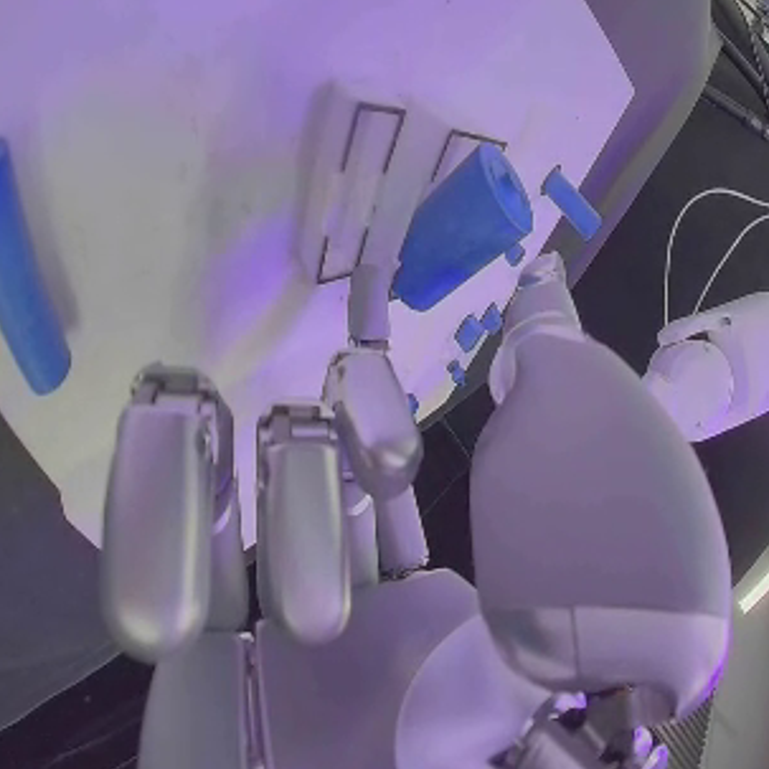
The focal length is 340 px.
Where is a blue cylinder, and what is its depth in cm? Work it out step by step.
Pixel: (463, 224)
Edges: (425, 201), (488, 263)
Span in the image = √((488 − 425)² + (263 − 201)²) = 88 px
Real span ≈ 3.0 cm
Distance = focal length × real span ÷ span in the image = 340 × 3.0 ÷ 88 = 11.6 cm
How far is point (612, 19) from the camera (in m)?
0.143
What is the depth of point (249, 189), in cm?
8.7
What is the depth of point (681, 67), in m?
0.275
